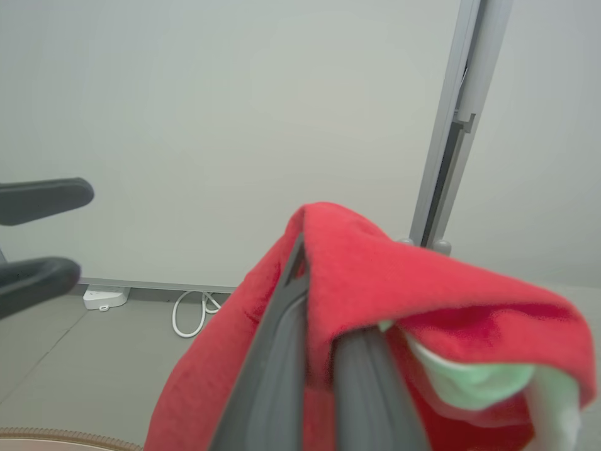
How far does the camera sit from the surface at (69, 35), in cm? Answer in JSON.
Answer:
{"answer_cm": 51.2}
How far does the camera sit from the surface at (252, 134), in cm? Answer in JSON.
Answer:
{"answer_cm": 56.9}
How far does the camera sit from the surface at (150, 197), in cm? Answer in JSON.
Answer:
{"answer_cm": 65.0}
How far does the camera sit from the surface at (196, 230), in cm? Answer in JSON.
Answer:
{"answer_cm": 68.3}
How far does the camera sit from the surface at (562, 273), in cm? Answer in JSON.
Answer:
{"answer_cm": 66.8}
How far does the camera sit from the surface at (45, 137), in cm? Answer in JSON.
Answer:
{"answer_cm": 60.5}
